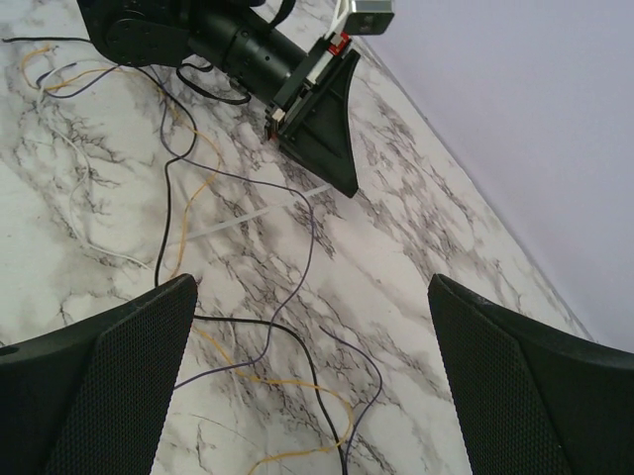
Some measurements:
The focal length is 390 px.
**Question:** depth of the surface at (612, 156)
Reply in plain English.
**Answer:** The estimated depth of the surface at (612, 156) from the camera is 496mm.

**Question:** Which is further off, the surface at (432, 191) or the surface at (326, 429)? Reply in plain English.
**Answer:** Comparing how far the surface at (432, 191) and the surface at (326, 429) are from the camera, the farther is the surface at (432, 191).

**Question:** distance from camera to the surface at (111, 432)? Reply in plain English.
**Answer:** From the viewpoint of this photo, the surface at (111, 432) is 90mm away.

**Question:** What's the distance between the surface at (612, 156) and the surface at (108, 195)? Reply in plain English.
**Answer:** Measured point to point, the surface at (612, 156) and the surface at (108, 195) are 585mm apart.

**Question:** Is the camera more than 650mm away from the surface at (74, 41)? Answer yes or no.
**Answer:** no

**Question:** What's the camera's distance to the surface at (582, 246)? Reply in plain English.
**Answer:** From the viewpoint of this photo, the surface at (582, 246) is 549mm away.

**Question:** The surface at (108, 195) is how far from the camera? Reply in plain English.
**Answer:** The camera is separated from the surface at (108, 195) by 319mm.

